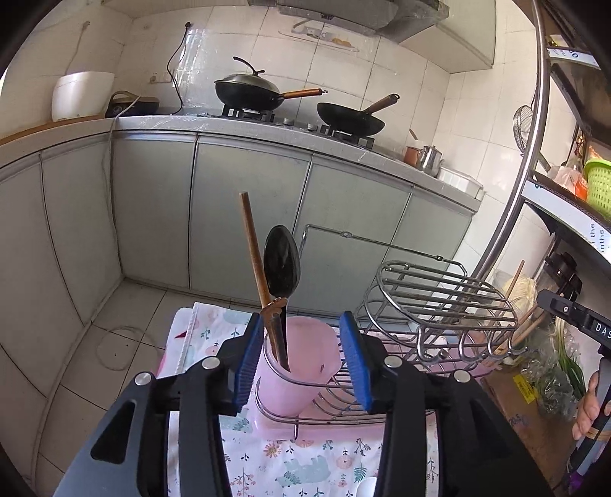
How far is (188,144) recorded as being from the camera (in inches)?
25.62

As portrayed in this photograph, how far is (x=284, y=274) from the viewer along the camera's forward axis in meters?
0.16

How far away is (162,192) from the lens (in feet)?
2.38

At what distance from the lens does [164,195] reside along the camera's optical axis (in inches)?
28.78

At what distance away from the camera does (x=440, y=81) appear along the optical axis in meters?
0.97

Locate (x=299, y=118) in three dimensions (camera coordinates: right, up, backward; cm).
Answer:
(-2.3, 75.9, -111.2)

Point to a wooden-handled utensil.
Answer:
[254,249]

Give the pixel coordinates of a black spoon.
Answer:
(282, 264)

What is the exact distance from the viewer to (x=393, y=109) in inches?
42.85

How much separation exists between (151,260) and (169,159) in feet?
1.48

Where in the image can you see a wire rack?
[439, 298]

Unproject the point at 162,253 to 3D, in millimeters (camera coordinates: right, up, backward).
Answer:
(-589, 26, -856)

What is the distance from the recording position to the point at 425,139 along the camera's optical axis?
1.18 m

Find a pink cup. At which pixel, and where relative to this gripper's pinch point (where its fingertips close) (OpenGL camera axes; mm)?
[296, 363], offset (-5, -42, -31)

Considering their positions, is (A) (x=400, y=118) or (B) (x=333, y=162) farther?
(A) (x=400, y=118)

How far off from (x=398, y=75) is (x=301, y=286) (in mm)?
1303

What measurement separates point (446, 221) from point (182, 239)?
1.09 meters

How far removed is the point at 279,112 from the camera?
42.83 inches

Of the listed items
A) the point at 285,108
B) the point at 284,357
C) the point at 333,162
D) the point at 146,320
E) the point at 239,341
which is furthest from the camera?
the point at 285,108

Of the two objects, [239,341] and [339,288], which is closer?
[239,341]

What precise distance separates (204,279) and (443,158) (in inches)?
55.12
